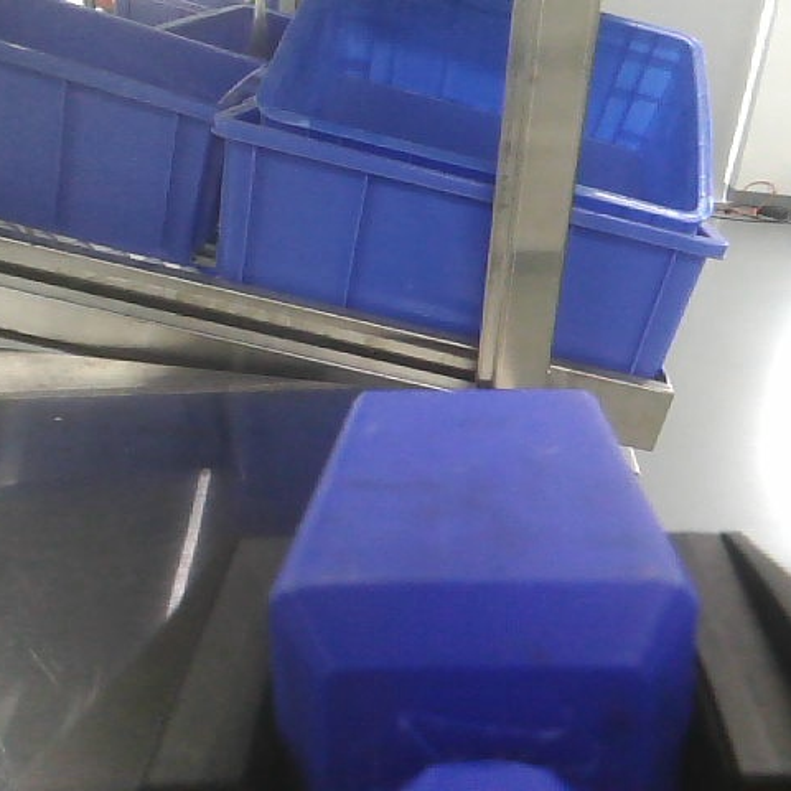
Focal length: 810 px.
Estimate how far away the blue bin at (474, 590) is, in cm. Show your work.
True size ≈ 3.8 cm
Edge pixels: (272, 590), (692, 590)
Size in pixels = 692 - 272 = 420 px
Distance = focal length × true size / size in pixels = 810 × 3.8 / 420 = 7.3 cm
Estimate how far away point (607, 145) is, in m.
1.031
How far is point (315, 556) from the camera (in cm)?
7.8
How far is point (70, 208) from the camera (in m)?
0.797
